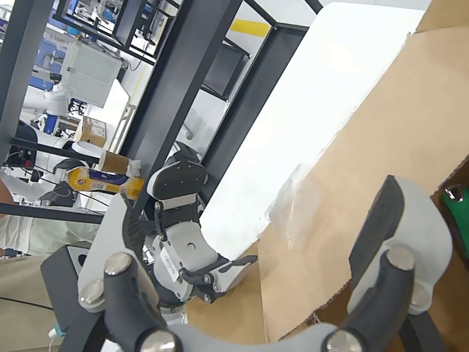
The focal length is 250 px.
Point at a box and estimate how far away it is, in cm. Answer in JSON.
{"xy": [92, 130], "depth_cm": 153.4}
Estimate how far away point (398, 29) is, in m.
0.361
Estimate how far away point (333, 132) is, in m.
0.417
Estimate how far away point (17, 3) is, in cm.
38.8
